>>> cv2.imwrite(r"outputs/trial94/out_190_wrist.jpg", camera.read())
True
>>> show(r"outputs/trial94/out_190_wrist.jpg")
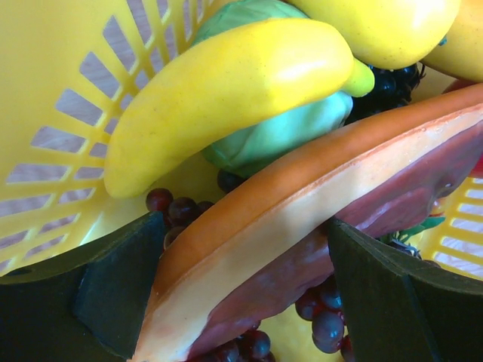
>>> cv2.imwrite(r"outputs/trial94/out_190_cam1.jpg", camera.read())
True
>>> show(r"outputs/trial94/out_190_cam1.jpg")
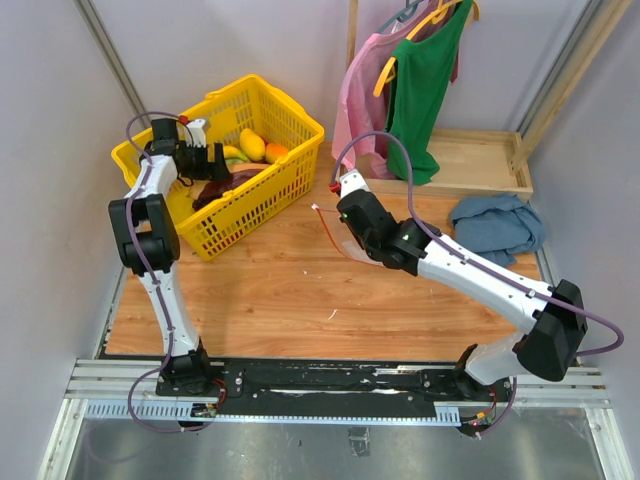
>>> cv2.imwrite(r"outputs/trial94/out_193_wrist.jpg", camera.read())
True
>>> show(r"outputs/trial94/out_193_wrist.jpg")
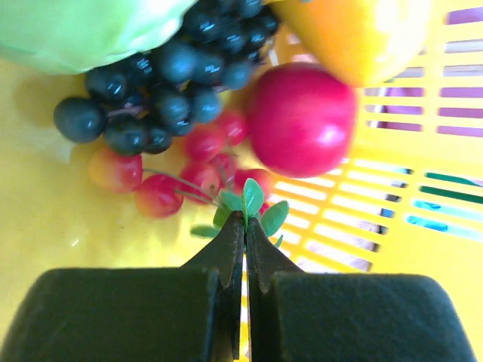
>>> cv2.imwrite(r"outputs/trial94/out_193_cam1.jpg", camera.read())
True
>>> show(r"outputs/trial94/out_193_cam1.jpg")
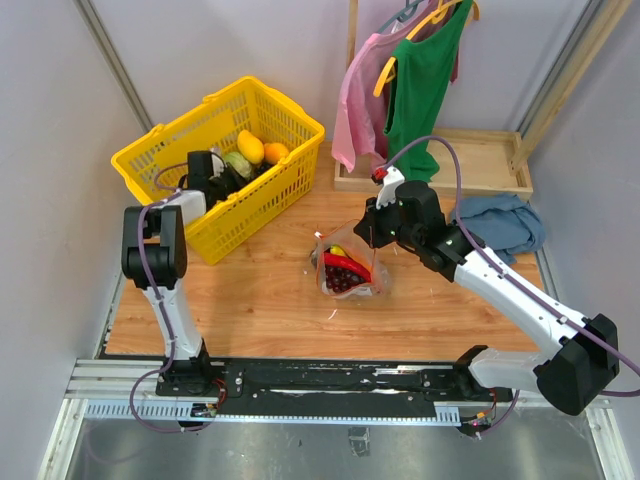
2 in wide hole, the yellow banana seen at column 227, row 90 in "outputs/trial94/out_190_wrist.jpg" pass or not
yes

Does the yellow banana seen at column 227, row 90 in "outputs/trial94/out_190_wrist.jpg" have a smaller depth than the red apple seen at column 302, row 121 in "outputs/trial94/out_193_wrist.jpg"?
yes

